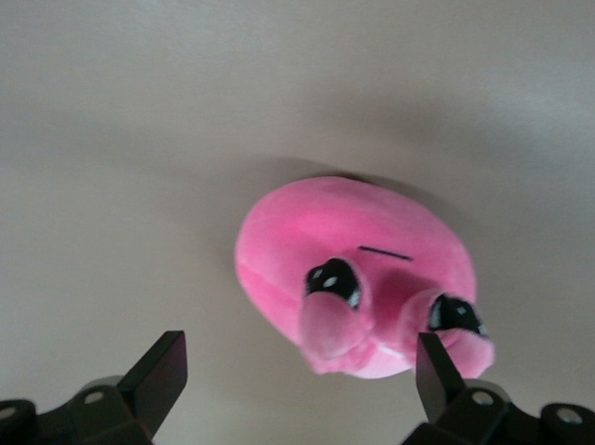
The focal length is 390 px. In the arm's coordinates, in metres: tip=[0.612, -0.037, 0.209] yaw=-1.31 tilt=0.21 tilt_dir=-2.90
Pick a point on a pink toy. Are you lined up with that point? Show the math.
Pink toy: at (348, 266)
Going straight down, the gripper lands at: (305, 306)
Gap right in the picture: about 0.023 m
Gap up in the picture: about 0.012 m
Picture right, in the arm's axes = (cos(yaw), sin(yaw)) = (cos(-1.31), sin(-1.31)) = (0.258, -0.966)
Picture up, in the arm's axes = (-sin(yaw), cos(yaw)) = (0.966, 0.258)
Move = gap right * picture right + gap up * picture up = 0.023 * (0.258, -0.966) + 0.012 * (0.966, 0.258) = (0.018, -0.019) m
Target = tip + move = (0.612, -0.037) + (0.018, -0.019) = (0.630, -0.056) m
Length of the move = sqrt(0.018^2 + (-0.019)^2) = 0.026 m
Lined up (within 0.02 m)? 0.026 >= 0.02, so no
